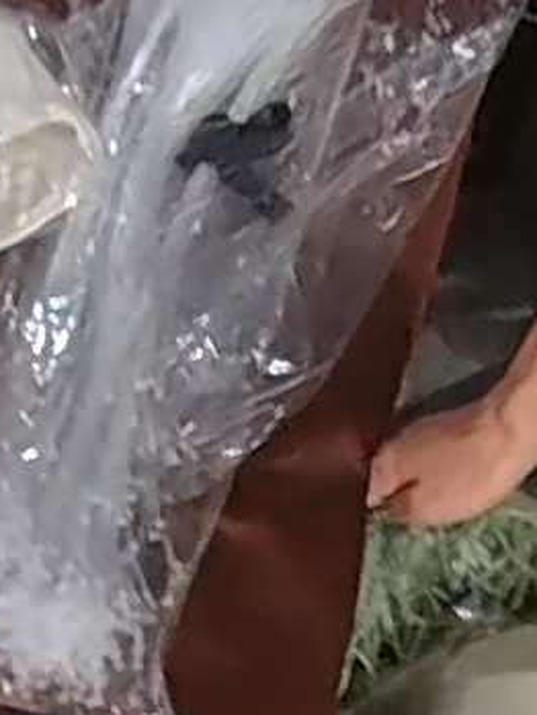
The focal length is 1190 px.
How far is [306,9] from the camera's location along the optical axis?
69.9cm

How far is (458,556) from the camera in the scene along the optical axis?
61.8 cm

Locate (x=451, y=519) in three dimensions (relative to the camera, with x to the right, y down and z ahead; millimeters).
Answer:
(91, 80, 584)

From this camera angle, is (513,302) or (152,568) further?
(513,302)

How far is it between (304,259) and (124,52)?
17.5 cm

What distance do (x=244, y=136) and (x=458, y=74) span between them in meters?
0.123

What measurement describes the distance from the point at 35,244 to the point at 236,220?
103 mm

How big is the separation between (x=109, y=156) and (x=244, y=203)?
7.6 centimetres

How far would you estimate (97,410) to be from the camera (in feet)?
1.905

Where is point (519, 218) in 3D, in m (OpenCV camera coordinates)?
(0.328, -0.178, 1.597)

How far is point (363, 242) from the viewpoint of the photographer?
0.632 meters

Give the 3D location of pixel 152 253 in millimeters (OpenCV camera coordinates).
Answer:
(-59, -52, 621)

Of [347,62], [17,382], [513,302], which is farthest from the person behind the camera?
[513,302]

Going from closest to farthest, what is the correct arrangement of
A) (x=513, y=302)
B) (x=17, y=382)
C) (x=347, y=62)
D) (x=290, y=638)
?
(x=290, y=638)
(x=17, y=382)
(x=347, y=62)
(x=513, y=302)

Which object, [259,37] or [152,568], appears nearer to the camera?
[152,568]

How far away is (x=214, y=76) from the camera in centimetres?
67.9

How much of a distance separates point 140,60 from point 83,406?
8.32 inches

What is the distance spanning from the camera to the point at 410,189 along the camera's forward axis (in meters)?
0.643

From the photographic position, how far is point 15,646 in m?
0.536

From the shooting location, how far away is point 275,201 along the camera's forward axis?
638 millimetres

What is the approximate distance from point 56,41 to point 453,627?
39.3cm

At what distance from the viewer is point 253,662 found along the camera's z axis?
539 mm

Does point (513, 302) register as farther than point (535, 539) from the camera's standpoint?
Yes
